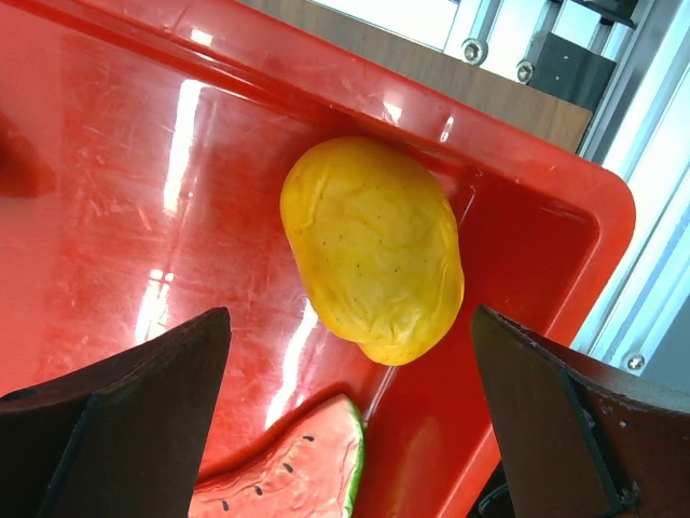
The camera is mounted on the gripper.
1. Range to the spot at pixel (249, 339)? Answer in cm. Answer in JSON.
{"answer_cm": 20.8}
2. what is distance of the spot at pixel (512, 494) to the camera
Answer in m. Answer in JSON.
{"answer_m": 0.113}
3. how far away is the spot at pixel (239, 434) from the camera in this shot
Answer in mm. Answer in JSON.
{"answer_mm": 227}
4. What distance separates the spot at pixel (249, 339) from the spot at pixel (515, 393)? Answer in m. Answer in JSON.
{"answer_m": 0.135}
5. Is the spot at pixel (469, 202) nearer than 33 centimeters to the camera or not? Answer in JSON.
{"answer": true}
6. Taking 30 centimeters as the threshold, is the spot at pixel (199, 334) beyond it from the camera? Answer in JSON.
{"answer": false}
